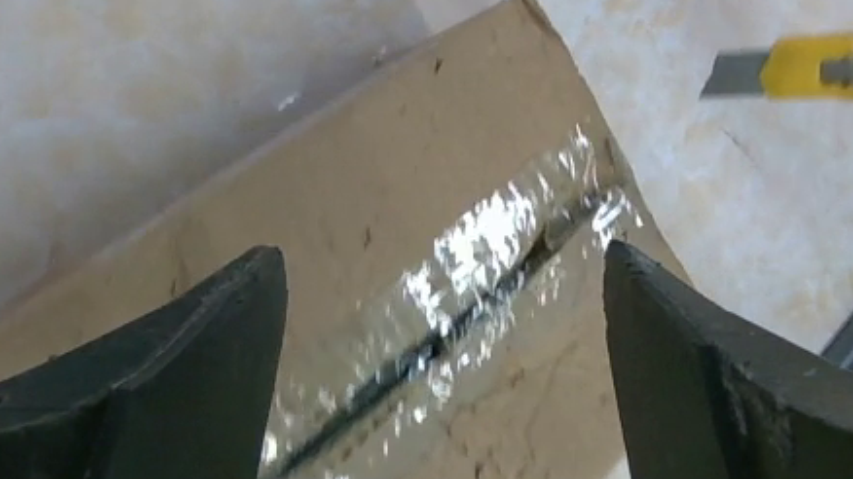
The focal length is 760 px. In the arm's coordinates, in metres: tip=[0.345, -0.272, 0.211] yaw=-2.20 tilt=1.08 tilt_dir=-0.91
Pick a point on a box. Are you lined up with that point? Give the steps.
Box: pixel (441, 213)
Where the gripper would land if lowered vertically: (306, 268)
Offset right in the image ≈ 0.045 m
Offset up in the image ≈ 0.018 m
Image right, in the arm's axes = (cos(yaw), sin(yaw)) = (cos(-2.20), sin(-2.20)) = (-0.589, -0.808)
Image up, in the arm's axes = (-sin(yaw), cos(yaw)) = (0.808, -0.589)
Move = offset right · image right + offset up · image up = 0.045 · (-0.589, -0.808) + 0.018 · (0.808, -0.589) = (-0.012, -0.047) m
Goal = tip + move = (0.345, -0.272) + (-0.012, -0.047) = (0.333, -0.319) m
Length of the move = √((-0.012)² + (-0.047)²) = 0.049 m
Lined up (within 0.02 m)? 0.049 ≥ 0.02, so no
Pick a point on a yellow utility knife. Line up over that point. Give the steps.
Yellow utility knife: pixel (848, 67)
Where the gripper would land if lowered vertically: (306, 268)
Offset right in the image ≈ 0.148 m
Offset up in the image ≈ 0.061 m
Image right, in the arm's axes = (cos(yaw), sin(yaw)) = (cos(-2.20), sin(-2.20)) = (-0.589, -0.808)
Image up, in the arm's axes = (-sin(yaw), cos(yaw)) = (0.808, -0.589)
Move = offset right · image right + offset up · image up = 0.148 · (-0.589, -0.808) + 0.061 · (0.808, -0.589) = (-0.038, -0.156) m
Goal = tip + move = (0.345, -0.272) + (-0.038, -0.156) = (0.307, -0.428) m
Length of the move = √((-0.038)² + (-0.156)²) = 0.161 m
Lined up to begin with (within 0.02 m)? 0.161 ≥ 0.02, so no
